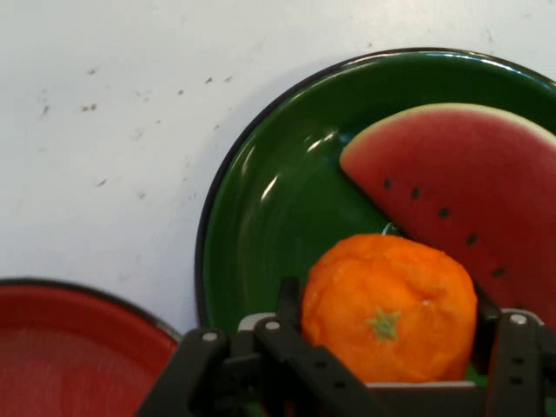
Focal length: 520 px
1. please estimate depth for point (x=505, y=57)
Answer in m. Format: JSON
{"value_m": 0.306}
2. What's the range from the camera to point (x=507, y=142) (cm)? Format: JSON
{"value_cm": 23.9}
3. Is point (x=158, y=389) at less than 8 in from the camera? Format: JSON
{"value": true}
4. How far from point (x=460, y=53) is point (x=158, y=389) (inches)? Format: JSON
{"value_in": 9.1}
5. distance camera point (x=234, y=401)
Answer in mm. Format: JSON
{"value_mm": 129}
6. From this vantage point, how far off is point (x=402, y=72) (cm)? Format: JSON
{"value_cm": 27.8}
